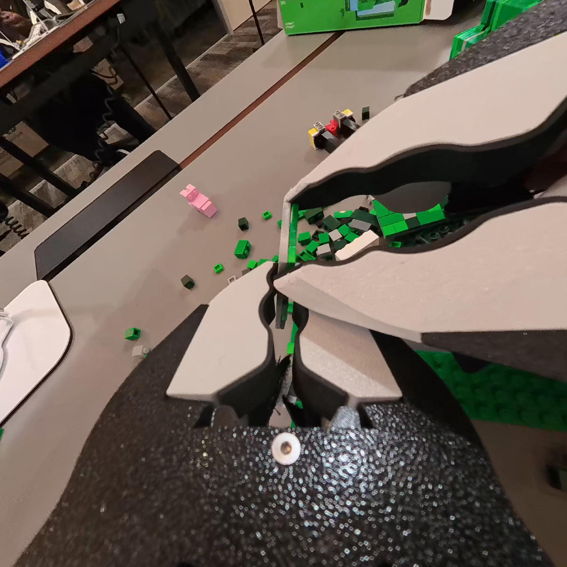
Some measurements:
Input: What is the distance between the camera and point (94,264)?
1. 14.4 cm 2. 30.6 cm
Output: 2. 30.6 cm
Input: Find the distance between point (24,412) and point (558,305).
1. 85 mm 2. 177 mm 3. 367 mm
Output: 3. 367 mm
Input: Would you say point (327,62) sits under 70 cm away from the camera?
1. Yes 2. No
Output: 1. Yes
